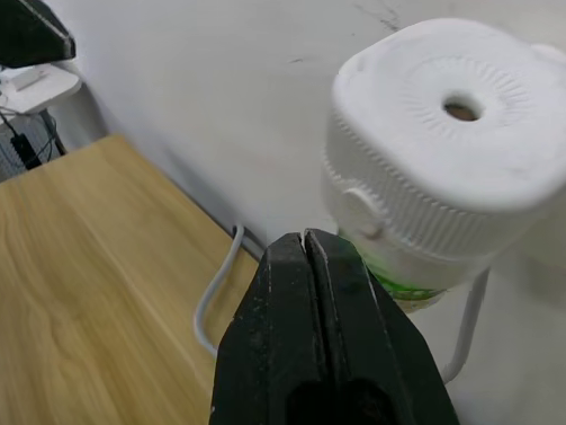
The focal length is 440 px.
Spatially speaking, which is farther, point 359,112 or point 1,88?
point 1,88

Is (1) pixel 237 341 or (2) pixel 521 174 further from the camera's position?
(2) pixel 521 174

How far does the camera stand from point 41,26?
0.438 feet

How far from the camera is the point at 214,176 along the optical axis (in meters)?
0.450

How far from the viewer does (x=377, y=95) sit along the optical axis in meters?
0.103

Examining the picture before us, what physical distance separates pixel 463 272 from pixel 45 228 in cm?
41.7

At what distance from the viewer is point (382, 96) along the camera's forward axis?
0.102 meters

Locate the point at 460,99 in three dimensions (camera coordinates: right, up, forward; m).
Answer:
(0.043, 0.027, 0.104)

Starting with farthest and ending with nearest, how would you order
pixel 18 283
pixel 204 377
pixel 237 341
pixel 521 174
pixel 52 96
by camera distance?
pixel 52 96, pixel 18 283, pixel 204 377, pixel 521 174, pixel 237 341

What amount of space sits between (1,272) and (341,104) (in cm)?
39.5

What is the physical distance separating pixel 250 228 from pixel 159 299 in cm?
11.9

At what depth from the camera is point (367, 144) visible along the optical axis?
0.326ft

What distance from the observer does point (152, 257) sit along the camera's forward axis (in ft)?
1.280

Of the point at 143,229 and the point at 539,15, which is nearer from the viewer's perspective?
the point at 539,15

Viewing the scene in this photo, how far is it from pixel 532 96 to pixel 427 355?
0.233ft

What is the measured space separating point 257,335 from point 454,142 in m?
0.060

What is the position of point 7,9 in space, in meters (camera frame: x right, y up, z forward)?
(-0.090, 0.066, 0.135)

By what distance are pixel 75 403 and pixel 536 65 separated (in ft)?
1.072

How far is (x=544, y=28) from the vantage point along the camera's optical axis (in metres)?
0.122

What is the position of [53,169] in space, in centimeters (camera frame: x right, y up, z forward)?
(-26.3, 4.9, 48.8)

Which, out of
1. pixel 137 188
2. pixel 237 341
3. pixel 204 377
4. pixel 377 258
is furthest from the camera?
pixel 137 188

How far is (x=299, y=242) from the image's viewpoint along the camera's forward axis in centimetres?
9.5

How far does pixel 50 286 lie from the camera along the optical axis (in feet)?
1.212
